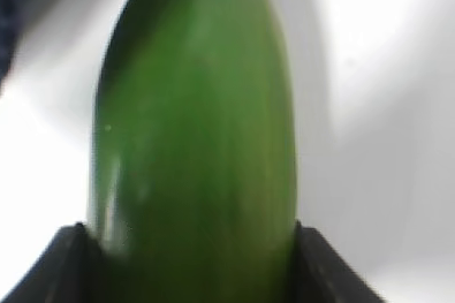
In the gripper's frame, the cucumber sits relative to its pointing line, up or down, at 23mm up.
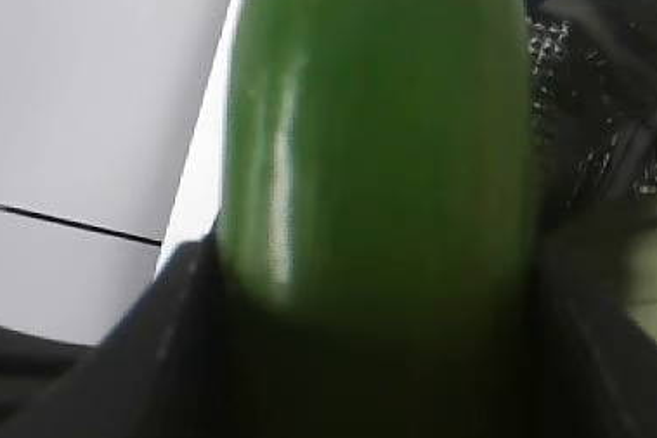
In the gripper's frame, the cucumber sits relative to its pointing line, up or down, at 25mm up.
